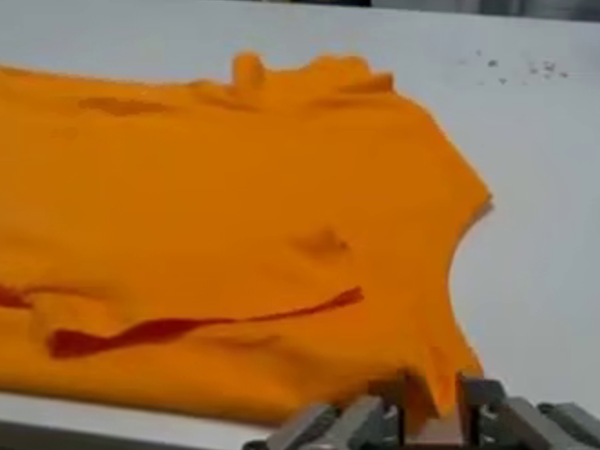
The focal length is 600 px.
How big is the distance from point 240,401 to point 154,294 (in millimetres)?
83

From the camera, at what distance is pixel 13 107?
52.0cm

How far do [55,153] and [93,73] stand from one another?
0.517ft

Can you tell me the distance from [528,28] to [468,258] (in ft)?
1.39

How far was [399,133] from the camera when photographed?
0.44 metres

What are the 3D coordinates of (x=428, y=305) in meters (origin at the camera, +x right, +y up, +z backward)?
(0.065, -0.041, -0.296)

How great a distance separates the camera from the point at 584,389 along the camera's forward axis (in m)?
0.25

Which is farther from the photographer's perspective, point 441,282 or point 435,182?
point 435,182

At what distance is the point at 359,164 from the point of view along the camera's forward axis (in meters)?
0.41

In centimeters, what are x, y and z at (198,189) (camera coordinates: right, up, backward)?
(-6.3, 2.2, -40.5)

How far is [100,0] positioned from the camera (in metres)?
0.78

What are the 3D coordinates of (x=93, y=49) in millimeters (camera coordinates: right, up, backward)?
(-199, 172, -643)

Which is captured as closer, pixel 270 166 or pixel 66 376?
pixel 66 376

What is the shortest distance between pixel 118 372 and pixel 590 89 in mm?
445

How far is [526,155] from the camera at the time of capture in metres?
0.42

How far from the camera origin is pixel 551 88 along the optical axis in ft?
1.68

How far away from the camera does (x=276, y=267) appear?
32.7 centimetres

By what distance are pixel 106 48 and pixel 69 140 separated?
21.2 cm

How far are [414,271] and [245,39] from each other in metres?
0.41

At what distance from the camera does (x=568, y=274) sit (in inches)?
12.30

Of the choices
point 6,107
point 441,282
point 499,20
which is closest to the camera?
point 441,282

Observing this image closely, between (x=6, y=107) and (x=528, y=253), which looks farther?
(x=6, y=107)

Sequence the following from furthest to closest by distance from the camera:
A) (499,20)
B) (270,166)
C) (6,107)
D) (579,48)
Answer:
(499,20), (579,48), (6,107), (270,166)
